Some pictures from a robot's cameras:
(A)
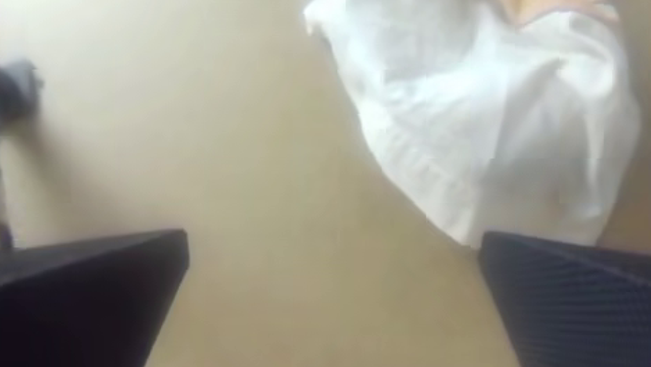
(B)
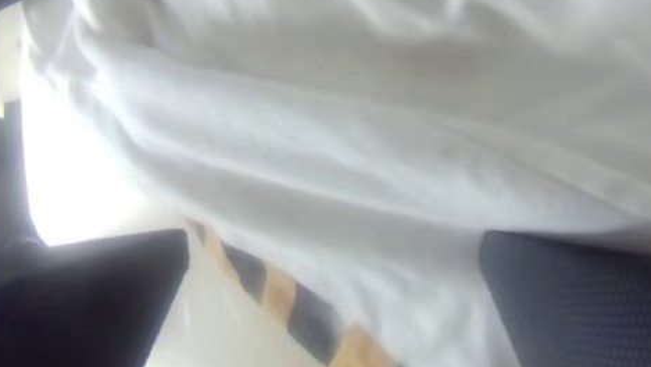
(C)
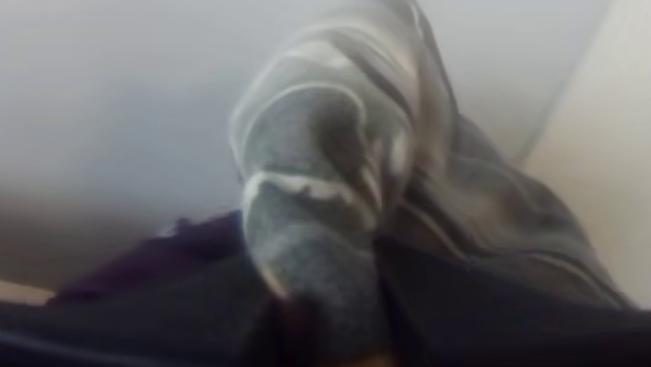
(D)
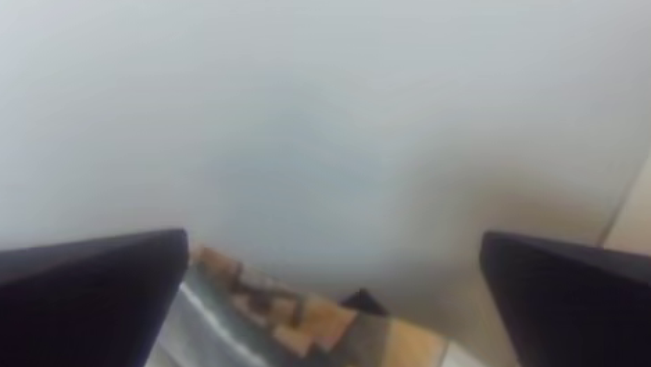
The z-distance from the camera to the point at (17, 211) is 0.45 meters.
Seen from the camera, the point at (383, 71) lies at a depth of 0.41 meters.
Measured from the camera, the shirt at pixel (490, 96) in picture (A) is 0.21 meters away.
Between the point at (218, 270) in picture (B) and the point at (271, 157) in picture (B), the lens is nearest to the point at (271, 157) in picture (B).
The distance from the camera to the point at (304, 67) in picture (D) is 0.40 meters.
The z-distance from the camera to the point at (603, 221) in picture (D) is 0.59 meters.
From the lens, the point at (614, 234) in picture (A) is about 0.28 meters away.
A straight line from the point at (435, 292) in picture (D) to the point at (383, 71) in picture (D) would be 0.33 meters long.
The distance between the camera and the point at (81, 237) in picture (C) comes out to 0.51 meters.
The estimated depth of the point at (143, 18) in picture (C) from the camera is 0.39 meters.
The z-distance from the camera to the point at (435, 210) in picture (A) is 0.23 meters.
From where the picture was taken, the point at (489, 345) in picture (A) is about 0.27 meters away.
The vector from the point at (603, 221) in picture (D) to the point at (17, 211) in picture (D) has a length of 0.75 meters.
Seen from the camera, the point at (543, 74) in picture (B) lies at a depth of 0.08 meters.
